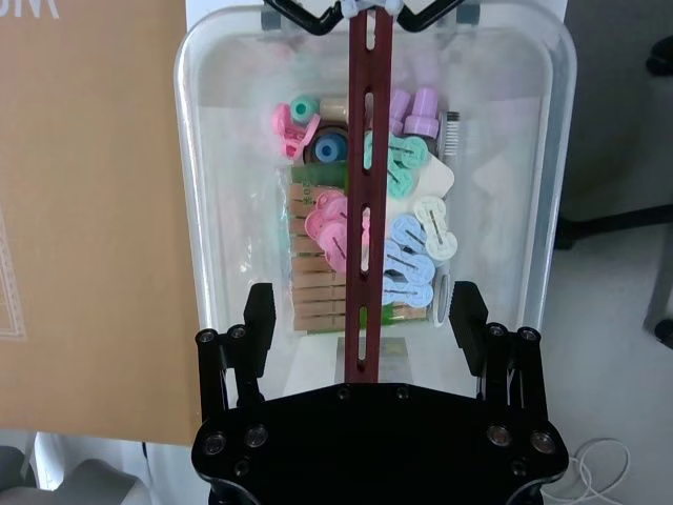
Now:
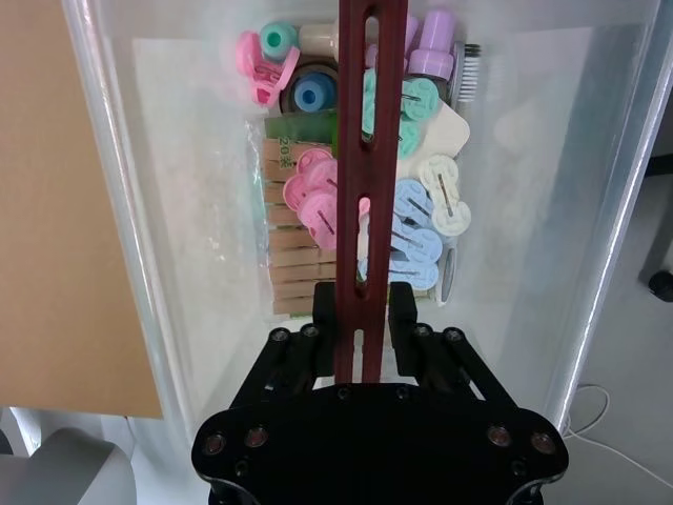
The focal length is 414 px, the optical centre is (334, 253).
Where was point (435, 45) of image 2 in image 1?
[424, 112]
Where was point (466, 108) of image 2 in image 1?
[450, 160]
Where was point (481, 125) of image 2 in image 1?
[463, 174]
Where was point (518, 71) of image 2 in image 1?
[490, 131]
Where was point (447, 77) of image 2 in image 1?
[434, 136]
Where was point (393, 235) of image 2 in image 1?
[394, 260]
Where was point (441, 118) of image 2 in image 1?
[430, 167]
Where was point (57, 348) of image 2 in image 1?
[98, 369]
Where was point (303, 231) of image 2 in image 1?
[320, 258]
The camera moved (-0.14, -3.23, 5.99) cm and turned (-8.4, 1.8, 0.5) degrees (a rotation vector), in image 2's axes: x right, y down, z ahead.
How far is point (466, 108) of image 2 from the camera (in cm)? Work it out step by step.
In image 1: (450, 160)
Lens distortion: small
With the camera's turn undone = (450, 160) rotated by (8.4, -1.8, -0.5) degrees = (440, 94)
Disparity in x = 440 - 466 = -26 px
Pixels from centre = 440 - 334 = 106 px
Depth = (focal length · move right - pixels from centre · move ahead) / disparity = (414 · (-0.14) - 106 · 5.99) / (-26) = (-57.96 - 634.94) / (-26) = -692.9 / (-26) = 26.6 cm
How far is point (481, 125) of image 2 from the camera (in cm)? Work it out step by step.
In image 1: (463, 174)
Lens distortion: small
With the camera's turn undone = (463, 174) rotated by (8.4, -1.8, -0.5) degrees = (453, 109)
Disparity in x = 453 - 481 = -28 px
Pixels from centre = 453 - 334 = 119 px
Depth = (focal length · move right - pixels from centre · move ahead) / disparity = (414 · (-0.14) - 119 · 5.99) / (-28) = (-57.96 - 712.81) / (-28) = -770.77 / (-28) = 27.5 cm
